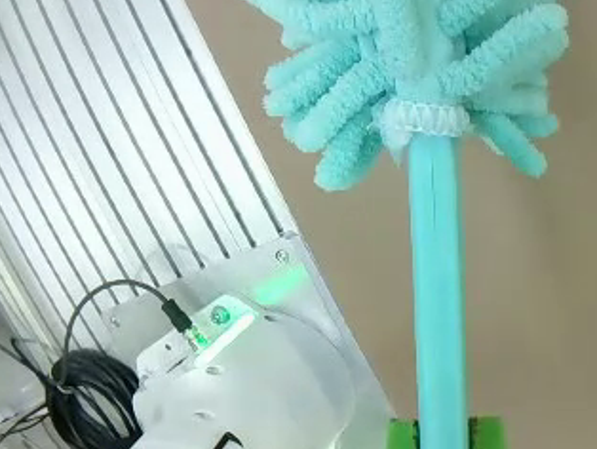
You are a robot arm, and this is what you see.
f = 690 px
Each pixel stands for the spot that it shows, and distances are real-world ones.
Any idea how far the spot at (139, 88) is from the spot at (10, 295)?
0.283 m.
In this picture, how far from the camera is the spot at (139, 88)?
0.480 m.
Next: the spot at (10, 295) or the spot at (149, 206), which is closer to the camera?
The spot at (149, 206).
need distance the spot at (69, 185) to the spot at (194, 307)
0.143 m.
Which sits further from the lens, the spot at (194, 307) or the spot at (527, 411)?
The spot at (194, 307).
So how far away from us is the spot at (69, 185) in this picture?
0.548 m.
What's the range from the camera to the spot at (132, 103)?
0.489 m.
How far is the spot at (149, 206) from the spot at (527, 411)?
0.311 m.
